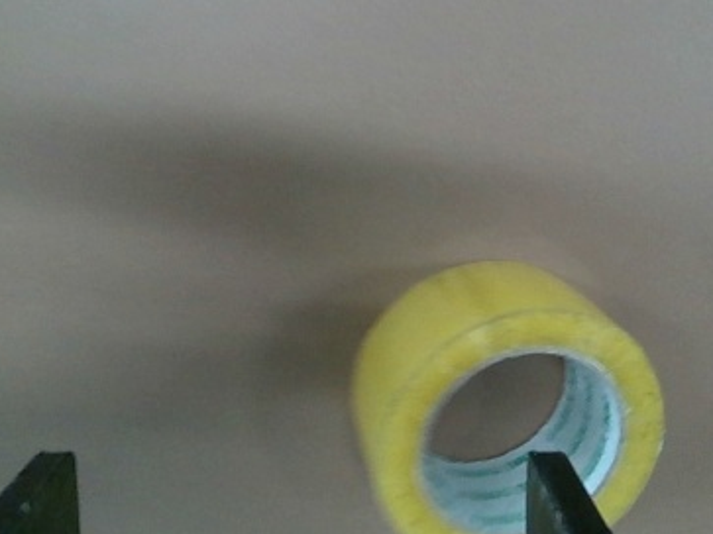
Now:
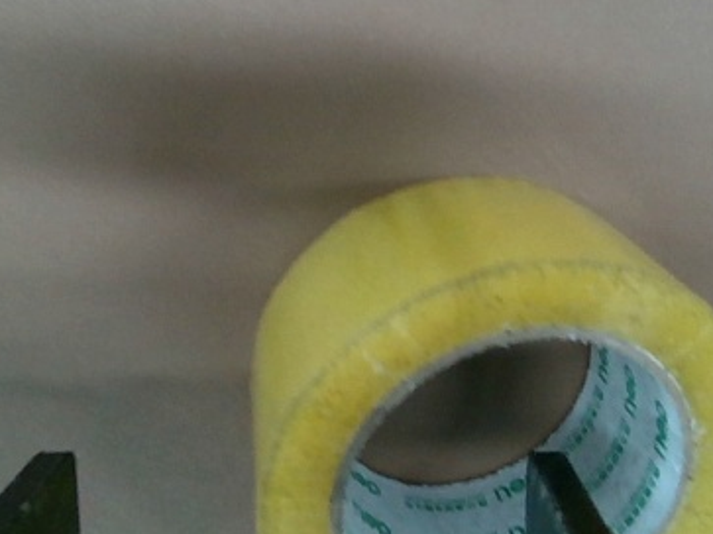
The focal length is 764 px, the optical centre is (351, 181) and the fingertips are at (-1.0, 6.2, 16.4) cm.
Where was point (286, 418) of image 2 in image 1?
[394, 400]
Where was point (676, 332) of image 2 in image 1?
[611, 350]
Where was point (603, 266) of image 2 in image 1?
[568, 311]
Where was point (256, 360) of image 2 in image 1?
[359, 375]
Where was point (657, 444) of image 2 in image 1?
[604, 423]
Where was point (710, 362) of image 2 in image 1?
[631, 368]
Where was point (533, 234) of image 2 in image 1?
[528, 293]
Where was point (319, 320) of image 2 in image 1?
[406, 346]
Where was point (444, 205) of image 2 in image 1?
[475, 277]
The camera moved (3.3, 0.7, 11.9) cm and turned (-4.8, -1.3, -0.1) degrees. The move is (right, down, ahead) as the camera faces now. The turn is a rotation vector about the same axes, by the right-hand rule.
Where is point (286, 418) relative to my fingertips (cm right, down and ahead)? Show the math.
Same point in image 1: (394, 400)
Lens distortion: small
With the camera's turn undone = (394, 400) rotated by (4.8, 1.3, 0.1) degrees = (410, 333)
Disparity in x = 410 − 286 = 124 px
Pixels from centre = 410 − 351 = 59 px
Depth = (focal length × move right − pixels from centre × move ahead) ÷ disparity = (764 × 3.3 − 59 × 11.9) ÷ 124 = (2521.2 − 702.1) ÷ 124 = 1819.1 ÷ 124 = 14.7 cm
Right of the camera = (x − centre x) × depth ÷ focal length = (286 − 351) × 14.7 ÷ 764 = -1.3 cm
Down from the camera = (y − centre y) × depth ÷ focal length = (418 − 181) × 14.7 ÷ 764 = 4.6 cm
From the fingertips = (right, down, depth) − fingertips = (-1.3, 4.6, 14.7) − (-1.0, 6.2, 16.4) = (-0.3, -1.6, -1.7) cm
If I closed now, would that point be between the fingertips? maybe
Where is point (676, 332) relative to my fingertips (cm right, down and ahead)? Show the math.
Same point in image 1: (611, 350)
Lens distortion: small
With the camera's turn undone = (611, 350) rotated by (4.8, 1.3, 0.1) degrees = (626, 285)
Disparity in x = 626 − 676 = -50 px
Pixels from centre = 626 − 351 = 275 px
Depth = (focal length × move right − pixels from centre × move ahead) ÷ disparity = (764 × 3.3 − 275 × 11.9) ÷ (-50) = (2521.2 − 3272.5) ÷ (-50) = -751.3 ÷ (-50) = 15.0 cm
Right of the camera = (x − centre x) × depth ÷ focal length = (676 − 351) × 15.0 ÷ 764 = 6.4 cm
Down from the camera = (y − centre y) × depth ÷ focal length = (332 − 181) × 15.0 ÷ 764 = 3.0 cm
From the fingertips = (right, down, depth) − fingertips = (6.4, 3.0, 15.0) − (-1.0, 6.2, 16.4) = (7.4, -3.2, -1.4) cm
If I closed now, would that point be between the fingertips? no
